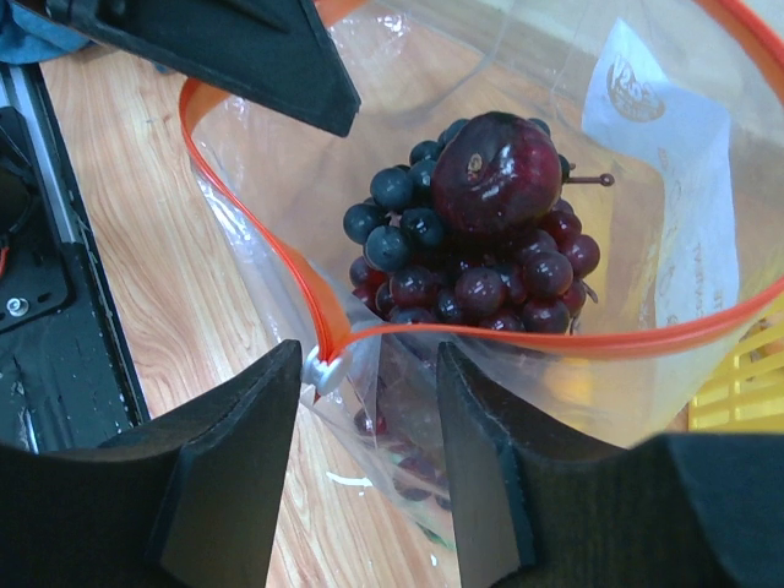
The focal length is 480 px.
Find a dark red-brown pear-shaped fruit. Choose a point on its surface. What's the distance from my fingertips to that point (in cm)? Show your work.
Where the fingertips would meet: pixel (367, 353), depth ≈ 14.9 cm
Dark red-brown pear-shaped fruit: pixel (496, 177), depth ≈ 16.9 cm
Forward = object depth - fingertip depth = 16.9 - 14.9 = 2.0 cm
Right of the fingertips ≈ 4.5 cm
Down from the fingertips ≈ -6.0 cm
Distance = √(forward² + right² + down²) = √(2.0² + 4.5² + (-6.0)²) = 7.8 cm
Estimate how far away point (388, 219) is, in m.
0.208
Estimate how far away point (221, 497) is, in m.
0.077
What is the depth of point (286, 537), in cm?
30.5
